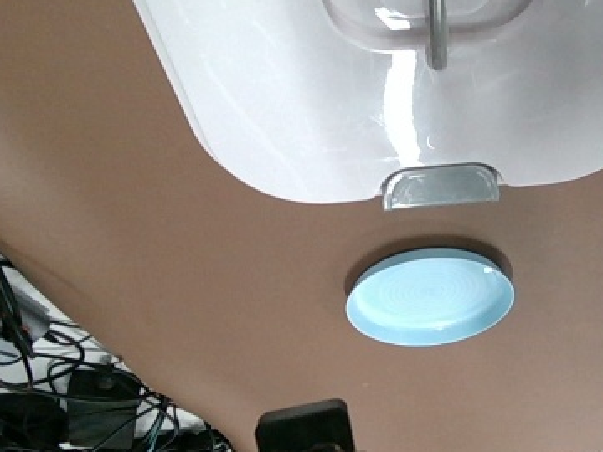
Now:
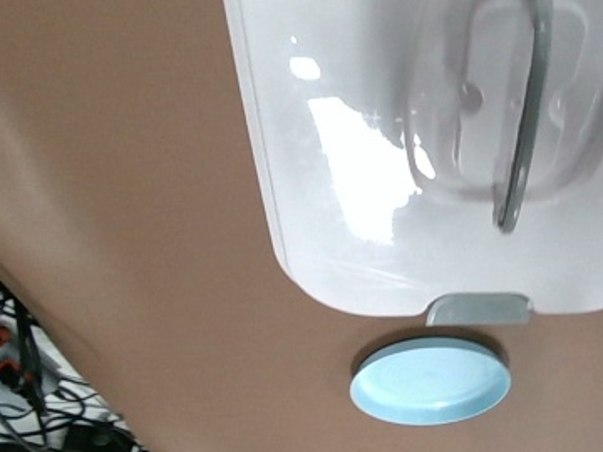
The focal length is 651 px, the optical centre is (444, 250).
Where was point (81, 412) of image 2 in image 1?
[80, 357]
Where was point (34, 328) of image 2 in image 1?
[7, 269]
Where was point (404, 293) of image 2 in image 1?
[350, 173]
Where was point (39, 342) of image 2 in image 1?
[17, 283]
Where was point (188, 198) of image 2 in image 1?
[132, 107]
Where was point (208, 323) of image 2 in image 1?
[185, 250]
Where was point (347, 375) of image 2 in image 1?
[341, 297]
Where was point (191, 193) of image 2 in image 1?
[134, 100]
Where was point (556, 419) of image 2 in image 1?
[571, 331]
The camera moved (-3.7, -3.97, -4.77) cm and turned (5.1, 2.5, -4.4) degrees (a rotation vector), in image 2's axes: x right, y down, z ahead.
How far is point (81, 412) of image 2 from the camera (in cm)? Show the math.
Same point in image 1: (80, 357)
Lens distortion: small
With the camera's turn undone = (80, 357) rotated by (-5.1, -2.5, 4.4) degrees = (25, 390)
Shift in x = 25 − 81 = -56 px
Pixels from centre = 25 − 444 = -419 px
Depth = (focal length × move right − pixels from centre × move ahead) ÷ shift = (651 × (-3.7) − (-419) × (-4.77)) ÷ (-56) = (-2408.7 − 1998.63) ÷ (-56) = -4407.33 ÷ (-56) = 78.7 cm
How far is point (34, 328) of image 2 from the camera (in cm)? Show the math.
Same point in image 1: (7, 269)
Lens distortion: small
With the camera's turn undone = (7, 269) rotated by (-5.1, -2.5, 4.4) degrees = (-40, 293)
Shift in x = -40 − 34 = -74 px
Pixels from centre = -40 − 444 = -484 px
Depth = (focal length × move right − pixels from centre × move ahead) ÷ shift = (651 × (-3.7) − (-484) × (-4.77)) ÷ (-74) = (-2408.7 − 2308.68) ÷ (-74) = -4717.38 ÷ (-74) = 63.7 cm
